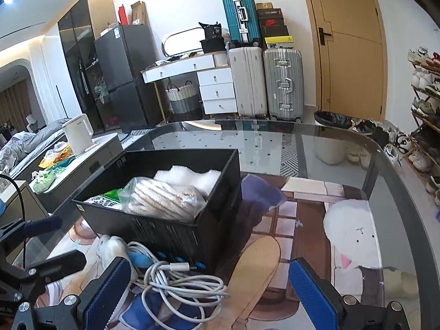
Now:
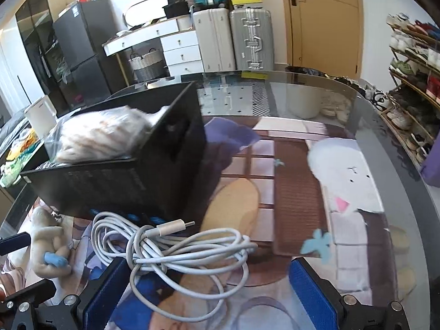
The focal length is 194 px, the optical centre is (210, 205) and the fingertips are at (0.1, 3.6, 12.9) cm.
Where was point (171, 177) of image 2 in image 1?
[215, 234]
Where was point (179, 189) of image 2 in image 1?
[219, 243]
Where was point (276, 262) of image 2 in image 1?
[287, 304]
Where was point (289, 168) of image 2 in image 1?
[306, 229]
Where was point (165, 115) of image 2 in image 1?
[217, 184]
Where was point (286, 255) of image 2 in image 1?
[295, 301]
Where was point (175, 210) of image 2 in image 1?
[214, 260]
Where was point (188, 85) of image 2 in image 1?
[233, 152]
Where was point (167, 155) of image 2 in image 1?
[215, 216]
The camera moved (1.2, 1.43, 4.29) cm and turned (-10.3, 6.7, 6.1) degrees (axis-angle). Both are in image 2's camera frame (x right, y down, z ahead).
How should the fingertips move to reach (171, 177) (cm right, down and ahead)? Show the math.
Match in image 1: (215, 234)
Lens distortion: too large to triangulate
Depth by eye ≈ 12.8 cm
Right of the camera = (x - centre x) * depth / focal length = (171 - 210) * 12.8 / 194 = -2.6 cm
Down from the camera = (y - centre y) * depth / focal length = (177 - 205) * 12.8 / 194 = -1.8 cm
Offset = (right, down, depth) - fingertips = (-2.6, -1.8, 12.8) - (0.1, 3.6, 12.9) = (-2.7, -5.4, -0.1) cm
Is that point where the fingertips would close? no
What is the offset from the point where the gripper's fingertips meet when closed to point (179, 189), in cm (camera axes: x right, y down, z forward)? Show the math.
Match in image 1: (219, 243)
Lens distortion: small
Without the rotation = (219, 243) rotated by (10.3, -6.7, -6.1) degrees = (198, 208)
Shift in x = 198 - 179 = 19 px
Pixels from centre = 198 - 210 = -12 px
Depth = (focal length * move right - pixels from centre * move ahead) / shift = (194 * 1.2 - (-12) * 4.29) / 19 = (232.8 - (-51.48)) / 19 = 284.28 / 19 = 15.0 cm
Right of the camera = (x - centre x) * depth / focal length = (179 - 210) * 15.0 / 194 = -2.4 cm
Down from the camera = (y - centre y) * depth / focal length = (189 - 205) * 15.0 / 194 = -1.2 cm
Offset = (right, down, depth) - fingertips = (-2.4, -1.2, 15.0) - (0.1, 3.6, 12.9) = (-2.5, -4.8, 2.1) cm
Is that point where the fingertips would close? no
